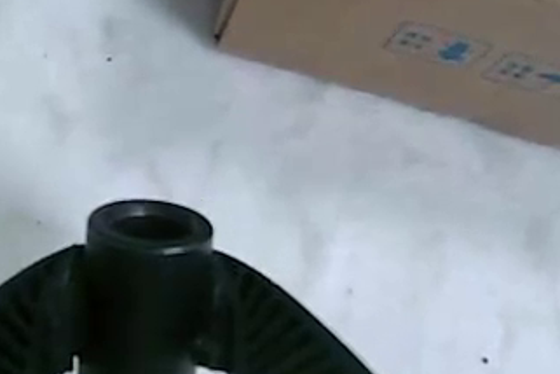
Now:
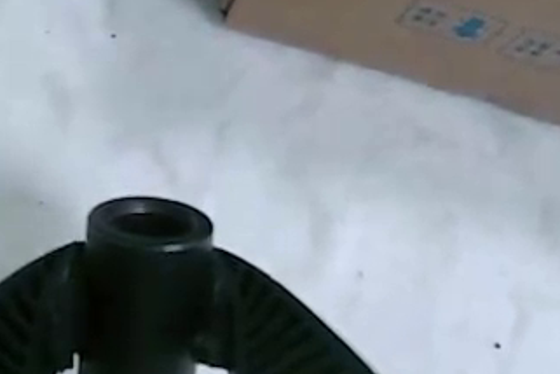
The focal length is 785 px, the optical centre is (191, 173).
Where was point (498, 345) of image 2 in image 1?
[486, 359]
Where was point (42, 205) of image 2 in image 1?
[40, 224]
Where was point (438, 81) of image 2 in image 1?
[426, 103]
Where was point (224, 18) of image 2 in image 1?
[217, 42]
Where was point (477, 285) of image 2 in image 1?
[465, 303]
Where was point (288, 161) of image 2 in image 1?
[280, 181]
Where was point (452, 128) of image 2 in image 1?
[440, 149]
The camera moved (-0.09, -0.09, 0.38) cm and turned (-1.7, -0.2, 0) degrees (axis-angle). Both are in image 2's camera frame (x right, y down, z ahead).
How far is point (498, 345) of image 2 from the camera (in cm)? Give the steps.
Match in image 1: (486, 359)
Lens distortion: small
With the camera's turn undone = (486, 359) rotated by (1.7, 0.2, 0) degrees = (487, 335)
Disparity in x = 487 - 498 = -11 px
Pixels from centre = 487 - 191 = 296 px
Depth = (focal length × move right - pixels from centre × move ahead) / disparity = (785 × (-0.09) - 296 × 0.38) / (-11) = (-70.65 - 112.48) / (-11) = -183.13 / (-11) = 16.6 cm
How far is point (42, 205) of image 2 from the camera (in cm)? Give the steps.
Match in image 1: (40, 224)
Lens distortion: small
With the camera's turn undone = (40, 224) rotated by (1.7, 0.2, 0) degrees = (43, 201)
Disparity in y = 201 - 205 = -4 px, too small to triangulate
Estimated depth ≈ 15.9 cm
